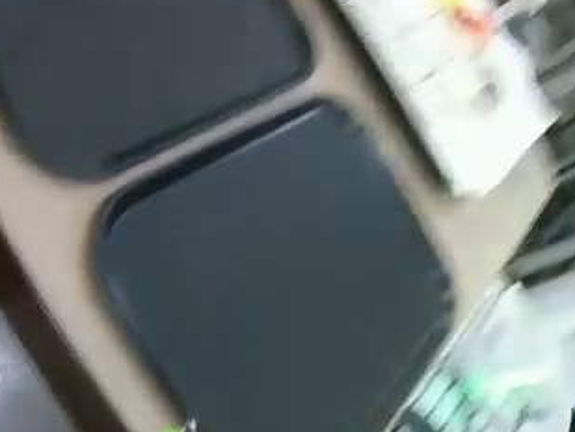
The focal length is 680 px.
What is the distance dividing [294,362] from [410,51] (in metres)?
0.366

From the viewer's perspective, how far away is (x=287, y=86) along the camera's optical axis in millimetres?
615

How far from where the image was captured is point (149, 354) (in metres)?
0.425

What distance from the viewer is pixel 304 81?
2.085ft

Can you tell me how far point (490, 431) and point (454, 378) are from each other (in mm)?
101

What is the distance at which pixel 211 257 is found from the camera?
490 mm

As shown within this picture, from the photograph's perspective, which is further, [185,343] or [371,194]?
[371,194]

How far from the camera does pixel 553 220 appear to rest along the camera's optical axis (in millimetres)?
2835

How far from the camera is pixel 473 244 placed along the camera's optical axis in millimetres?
740

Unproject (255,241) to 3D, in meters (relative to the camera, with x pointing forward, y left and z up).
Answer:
(0.524, 0.025, -0.019)

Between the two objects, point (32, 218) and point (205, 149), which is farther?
point (205, 149)

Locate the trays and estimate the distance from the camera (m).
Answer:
[270, 298], 0.513 m

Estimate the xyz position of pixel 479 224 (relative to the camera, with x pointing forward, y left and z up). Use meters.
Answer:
(0.764, -0.223, -0.010)

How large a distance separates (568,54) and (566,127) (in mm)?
299

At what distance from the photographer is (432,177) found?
0.733 meters

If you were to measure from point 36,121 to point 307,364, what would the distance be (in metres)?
0.269

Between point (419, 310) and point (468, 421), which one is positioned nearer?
point (419, 310)

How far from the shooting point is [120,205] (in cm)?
45.0
